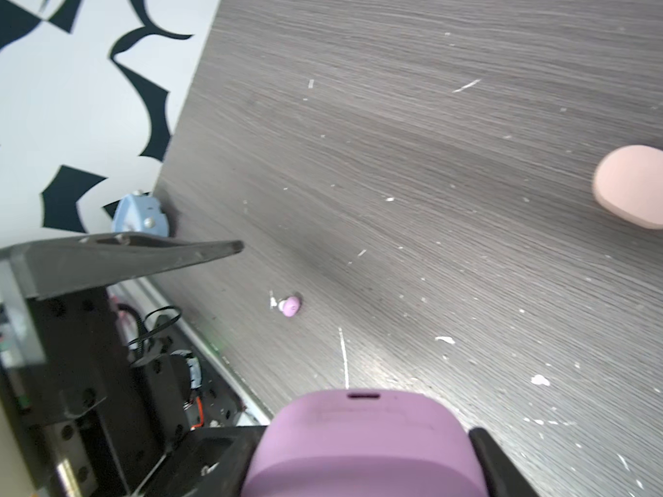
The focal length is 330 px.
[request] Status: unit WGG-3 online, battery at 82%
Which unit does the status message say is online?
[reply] The unit online is WGG-3.
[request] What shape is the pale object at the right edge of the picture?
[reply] It looks rounded, like a smooth oval that is cut off by the edge of the photo.
[request] Can you tell how far the closed peach charging case at pixel (650, 186) is from the camera? Answer in a sentence.
[reply] The camera is separated from the closed peach charging case at pixel (650, 186) by 18.8 cm.
[request] Could you estimate how far the point at (280, 332) is from the camera? Answer in a sentence.
[reply] The point at (280, 332) appears at a camera distance of 38.1 cm.
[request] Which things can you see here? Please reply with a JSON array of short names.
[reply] ["lilac case", "peach-pink rounded object", "small pink and white object", "grey wood-grain surface", "black gripper parts", "light blue object", "cables", "white surface with dark pattern"]
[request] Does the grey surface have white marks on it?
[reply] Yes, several white marks.
[request] distance camera the lilac charging case at pixel (366, 463)
Answer in a sentence.
[reply] The distance from the camera to the lilac charging case at pixel (366, 463) comes out to 6.7 cm.
[request] Measured from the camera, is the point at (335, 103) farther than the point at (439, 232)? Yes or no?
[reply] yes
